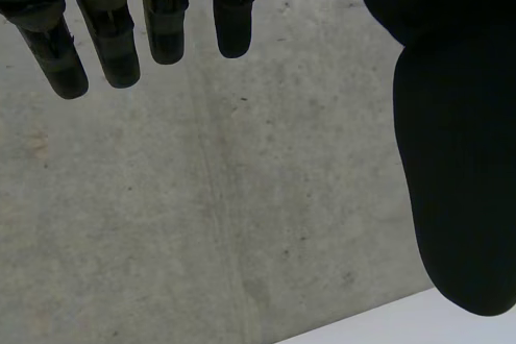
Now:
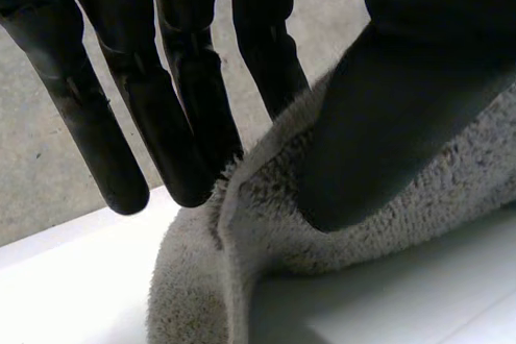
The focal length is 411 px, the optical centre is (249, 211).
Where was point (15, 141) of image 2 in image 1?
[98, 321]
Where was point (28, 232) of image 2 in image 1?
out of view
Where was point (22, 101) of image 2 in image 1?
[110, 288]
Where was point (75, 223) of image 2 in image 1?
out of view
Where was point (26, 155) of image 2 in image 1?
[105, 334]
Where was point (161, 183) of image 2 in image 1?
out of view
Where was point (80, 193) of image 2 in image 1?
out of view
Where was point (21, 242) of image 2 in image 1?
out of view
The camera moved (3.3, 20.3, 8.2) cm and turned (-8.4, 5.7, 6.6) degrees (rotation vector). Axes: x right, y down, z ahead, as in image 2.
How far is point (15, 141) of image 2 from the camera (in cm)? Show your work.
In image 1: (98, 321)
Lens distortion: small
With the camera's turn undone = (98, 321) rotated by (8.4, -5.7, -6.6) degrees = (66, 281)
Parallax in y = 281 - 141 = 140 px
Pixels from centre = 281 - 211 = 70 px
Depth = (focal length * move down - pixels from centre * move ahead) / parallax = (411 * 20.3 - 70 * 8.2) / 140 = (8343.3 - 574) / 140 = 7769.3 / 140 = 55.5 cm
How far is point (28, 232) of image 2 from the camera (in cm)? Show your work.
In image 1: out of view, so can't triangulate
Depth by eye ~ 56.6 cm
